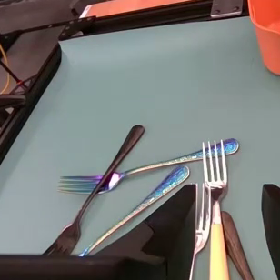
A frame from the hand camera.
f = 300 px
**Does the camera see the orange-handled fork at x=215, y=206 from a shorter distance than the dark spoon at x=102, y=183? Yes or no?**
yes

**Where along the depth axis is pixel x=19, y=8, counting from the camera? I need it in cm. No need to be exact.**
The camera is 343 cm from pixel x=19, y=8.

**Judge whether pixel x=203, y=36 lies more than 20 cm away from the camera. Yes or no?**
yes

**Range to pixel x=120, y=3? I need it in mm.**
Somewhere near 644 mm.

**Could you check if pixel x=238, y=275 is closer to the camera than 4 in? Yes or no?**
no

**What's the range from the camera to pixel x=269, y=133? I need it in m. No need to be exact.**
0.30 m or so.

